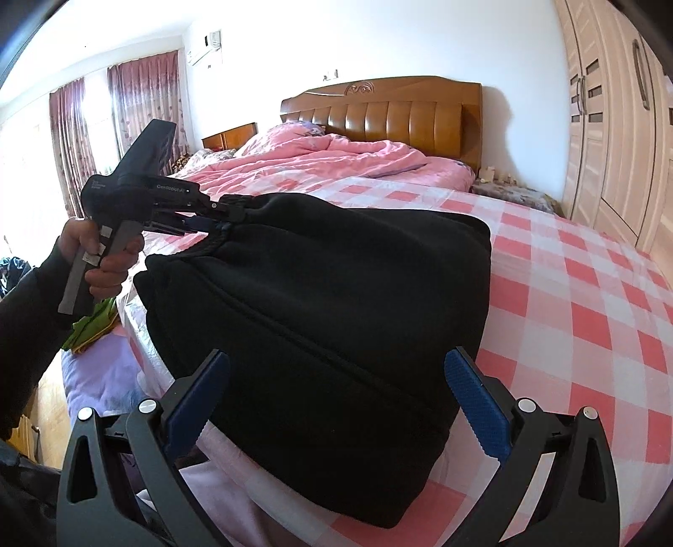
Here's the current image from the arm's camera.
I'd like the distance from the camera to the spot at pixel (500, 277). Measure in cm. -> 24.5 centimeters
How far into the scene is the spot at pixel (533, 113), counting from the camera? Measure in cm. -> 97.8 centimeters
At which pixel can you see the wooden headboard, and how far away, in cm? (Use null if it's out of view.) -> (391, 110), 145.6 centimeters
